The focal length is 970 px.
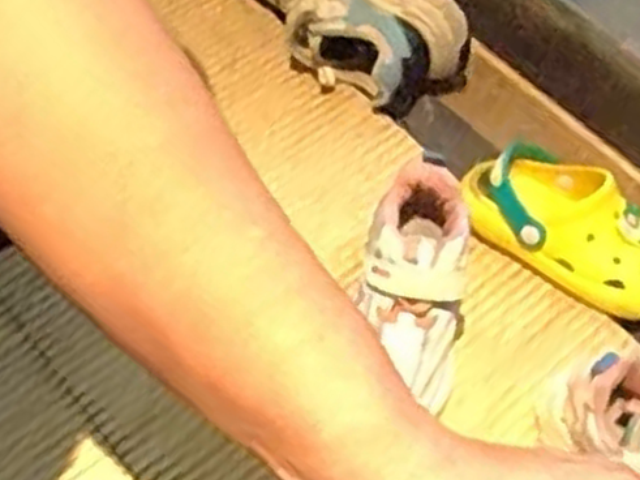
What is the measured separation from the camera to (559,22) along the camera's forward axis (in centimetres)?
72.8

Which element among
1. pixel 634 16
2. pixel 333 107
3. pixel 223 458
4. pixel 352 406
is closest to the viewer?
pixel 352 406

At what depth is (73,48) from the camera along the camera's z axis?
299 mm

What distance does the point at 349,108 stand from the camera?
77.1 centimetres

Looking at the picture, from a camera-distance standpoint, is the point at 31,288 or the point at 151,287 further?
the point at 31,288

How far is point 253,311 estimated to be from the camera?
298 mm

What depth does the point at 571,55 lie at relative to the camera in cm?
74.2

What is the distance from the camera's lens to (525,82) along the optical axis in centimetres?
80.8

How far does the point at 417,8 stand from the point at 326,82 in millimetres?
93

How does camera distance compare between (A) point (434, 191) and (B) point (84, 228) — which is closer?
(B) point (84, 228)

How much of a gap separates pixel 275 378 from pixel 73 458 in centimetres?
36.7

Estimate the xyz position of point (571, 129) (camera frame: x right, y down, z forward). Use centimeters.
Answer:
(20.7, -9.1, 78.9)

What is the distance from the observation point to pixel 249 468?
0.627 meters

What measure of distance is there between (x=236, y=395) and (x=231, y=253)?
4.5 centimetres

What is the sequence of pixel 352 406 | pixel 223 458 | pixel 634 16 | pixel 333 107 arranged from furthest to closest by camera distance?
1. pixel 333 107
2. pixel 634 16
3. pixel 223 458
4. pixel 352 406

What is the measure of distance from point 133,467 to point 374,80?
0.344 metres

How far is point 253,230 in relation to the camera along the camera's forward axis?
301 millimetres

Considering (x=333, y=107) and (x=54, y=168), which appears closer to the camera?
(x=54, y=168)

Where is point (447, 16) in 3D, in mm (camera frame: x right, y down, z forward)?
(99, -172, 741)

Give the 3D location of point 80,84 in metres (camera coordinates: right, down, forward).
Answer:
(-0.074, -0.048, 0.300)

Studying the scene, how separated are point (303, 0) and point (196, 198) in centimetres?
48.2

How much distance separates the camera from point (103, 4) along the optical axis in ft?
0.993

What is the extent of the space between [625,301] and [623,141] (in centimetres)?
15.6
